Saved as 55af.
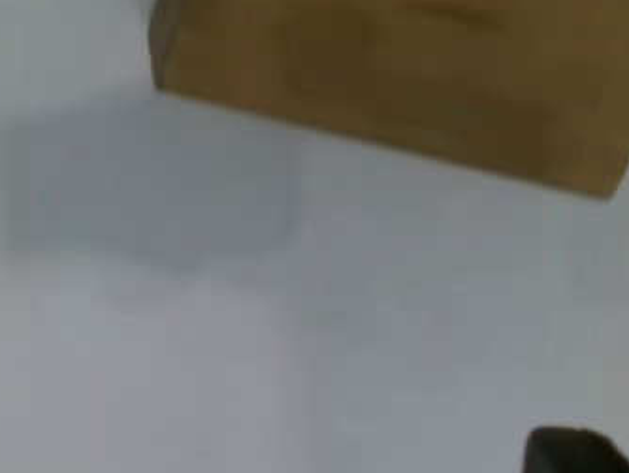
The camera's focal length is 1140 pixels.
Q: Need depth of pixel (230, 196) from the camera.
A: Roughly 184 millimetres.
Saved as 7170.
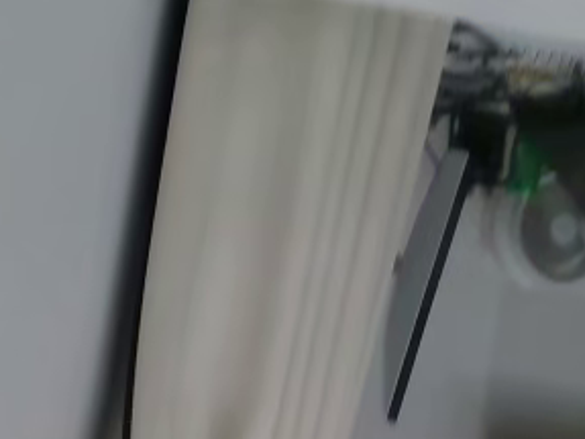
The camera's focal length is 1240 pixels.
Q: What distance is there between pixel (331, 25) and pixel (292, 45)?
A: Around 28 millimetres.
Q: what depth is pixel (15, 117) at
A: I'd say 555 millimetres.
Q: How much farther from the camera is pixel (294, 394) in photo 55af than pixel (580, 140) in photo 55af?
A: Pixel (294, 394) in photo 55af is farther by 42 millimetres.
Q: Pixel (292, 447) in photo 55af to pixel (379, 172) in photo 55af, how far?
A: Estimated: 54 millimetres.
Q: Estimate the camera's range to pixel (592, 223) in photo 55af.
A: 199 millimetres from the camera.
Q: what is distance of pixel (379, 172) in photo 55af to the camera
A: Around 187 millimetres.
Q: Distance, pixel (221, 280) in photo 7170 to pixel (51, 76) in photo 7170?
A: ~247 millimetres
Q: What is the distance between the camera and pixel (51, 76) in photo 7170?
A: Roughly 588 millimetres.
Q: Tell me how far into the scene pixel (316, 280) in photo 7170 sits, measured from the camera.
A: Roughly 824 millimetres from the viewpoint.
